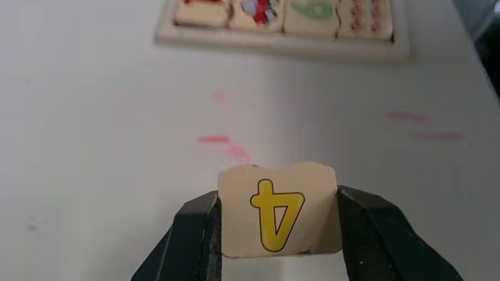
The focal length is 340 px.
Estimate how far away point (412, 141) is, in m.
0.147
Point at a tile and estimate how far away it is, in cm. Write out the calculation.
Location: (259, 4)
Edge pixels: (233, 4), (284, 8)
Size in pixels = √((284 − 233)² + (8 − 4)²) = 51 px
True size ≈ 2.7 cm
Depth = focal length × true size / size in pixels = 340 × 2.7 / 51 = 18.0 cm
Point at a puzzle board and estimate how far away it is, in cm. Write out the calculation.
Location: (331, 6)
Edge pixels: (165, 8), (403, 8)
Size in pixels = 403 − 165 = 238 px
True size ≈ 12.9 cm
Depth = focal length × true size / size in pixels = 340 × 12.9 / 238 = 18.4 cm
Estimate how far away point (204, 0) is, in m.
0.181
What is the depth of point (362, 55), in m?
0.168
